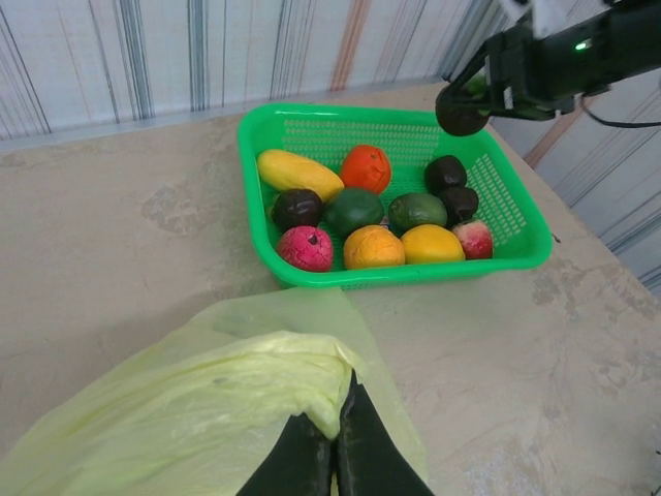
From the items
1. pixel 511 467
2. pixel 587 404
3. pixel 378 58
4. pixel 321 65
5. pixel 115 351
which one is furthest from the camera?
pixel 378 58

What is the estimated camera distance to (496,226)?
1.857ft

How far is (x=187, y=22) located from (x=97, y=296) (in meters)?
0.370

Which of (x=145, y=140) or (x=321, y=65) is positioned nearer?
(x=145, y=140)

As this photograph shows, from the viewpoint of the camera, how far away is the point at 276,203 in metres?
0.500

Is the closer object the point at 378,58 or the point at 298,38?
the point at 298,38

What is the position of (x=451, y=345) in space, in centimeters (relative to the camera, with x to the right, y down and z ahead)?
(15.4, 12.3, 49.4)

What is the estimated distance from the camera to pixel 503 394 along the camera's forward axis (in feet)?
1.556

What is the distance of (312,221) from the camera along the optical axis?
1.627 feet

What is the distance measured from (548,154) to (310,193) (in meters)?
0.537

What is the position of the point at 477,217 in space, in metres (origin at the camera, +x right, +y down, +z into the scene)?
(0.223, -0.041, 0.593)

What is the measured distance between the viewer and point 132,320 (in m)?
0.419

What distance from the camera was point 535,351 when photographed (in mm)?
519

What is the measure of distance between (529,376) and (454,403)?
116mm

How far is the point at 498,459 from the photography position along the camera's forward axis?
0.430 meters

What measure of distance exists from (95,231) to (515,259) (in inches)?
19.37

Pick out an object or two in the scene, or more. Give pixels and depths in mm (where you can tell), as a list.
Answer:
- basket (413, 274): 434 mm
- bag (196, 413)

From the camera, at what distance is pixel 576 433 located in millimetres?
469
